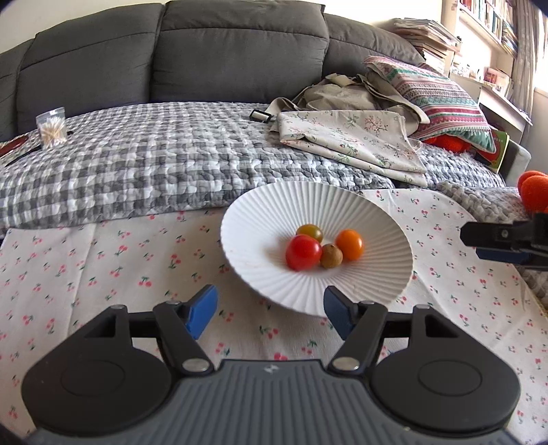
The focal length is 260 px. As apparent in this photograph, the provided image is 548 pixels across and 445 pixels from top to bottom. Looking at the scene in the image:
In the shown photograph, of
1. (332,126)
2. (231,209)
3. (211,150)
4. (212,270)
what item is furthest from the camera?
(332,126)

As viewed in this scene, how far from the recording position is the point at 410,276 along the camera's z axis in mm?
227

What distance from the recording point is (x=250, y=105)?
70.4 centimetres

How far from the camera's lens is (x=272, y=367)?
61 mm

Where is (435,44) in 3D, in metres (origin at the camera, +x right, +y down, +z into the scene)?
(0.779, -0.873, 0.764)

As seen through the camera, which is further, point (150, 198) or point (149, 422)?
point (150, 198)

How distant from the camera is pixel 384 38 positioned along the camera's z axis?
30.22 inches

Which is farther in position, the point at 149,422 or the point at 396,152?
the point at 396,152

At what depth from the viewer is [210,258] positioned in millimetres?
279

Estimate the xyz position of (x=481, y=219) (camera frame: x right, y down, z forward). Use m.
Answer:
(0.385, -0.019, 0.346)

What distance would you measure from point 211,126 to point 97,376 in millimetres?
486

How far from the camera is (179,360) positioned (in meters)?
0.062

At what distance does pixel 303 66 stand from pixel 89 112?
0.717 metres

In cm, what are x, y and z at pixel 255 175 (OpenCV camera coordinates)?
(-2.1, -7.8, 36.3)

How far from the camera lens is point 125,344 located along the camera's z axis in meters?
0.062

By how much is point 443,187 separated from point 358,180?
0.677 ft

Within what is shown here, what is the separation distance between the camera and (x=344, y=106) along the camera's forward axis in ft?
1.924

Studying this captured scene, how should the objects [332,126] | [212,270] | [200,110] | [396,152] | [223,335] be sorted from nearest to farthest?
[223,335] < [212,270] < [396,152] < [332,126] < [200,110]

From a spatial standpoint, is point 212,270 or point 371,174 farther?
point 371,174

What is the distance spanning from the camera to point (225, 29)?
63.6 centimetres

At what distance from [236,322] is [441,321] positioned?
7.18 inches

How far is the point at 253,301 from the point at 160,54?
82.7 centimetres

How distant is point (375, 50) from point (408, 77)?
1.181 feet
